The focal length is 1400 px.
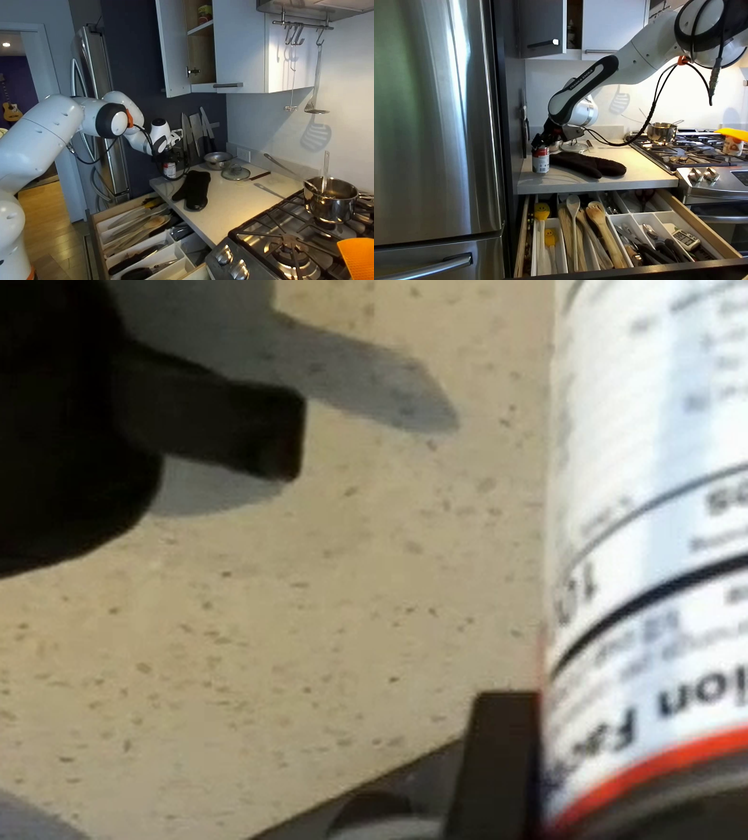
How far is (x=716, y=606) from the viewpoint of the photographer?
12.5cm

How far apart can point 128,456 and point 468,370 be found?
2.40 inches

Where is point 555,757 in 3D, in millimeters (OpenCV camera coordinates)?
(18, 19, 136)

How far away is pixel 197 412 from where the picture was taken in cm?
21.4

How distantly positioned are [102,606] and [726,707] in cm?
20.7

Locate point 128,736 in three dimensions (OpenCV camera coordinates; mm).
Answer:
(-57, 42, 344)

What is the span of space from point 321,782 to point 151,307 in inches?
6.16

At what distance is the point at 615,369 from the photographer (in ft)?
0.507

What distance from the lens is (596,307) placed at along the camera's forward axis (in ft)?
0.540

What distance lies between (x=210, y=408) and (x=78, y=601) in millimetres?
103

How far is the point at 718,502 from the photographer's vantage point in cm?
13.2

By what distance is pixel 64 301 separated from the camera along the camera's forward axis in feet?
0.662

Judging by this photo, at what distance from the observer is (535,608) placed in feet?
0.991

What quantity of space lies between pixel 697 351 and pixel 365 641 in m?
0.177

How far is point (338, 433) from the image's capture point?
26.3 cm

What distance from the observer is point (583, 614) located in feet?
0.463

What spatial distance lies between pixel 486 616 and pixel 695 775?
187mm

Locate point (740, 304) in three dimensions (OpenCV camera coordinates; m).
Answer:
(0.039, -0.027, 0.145)
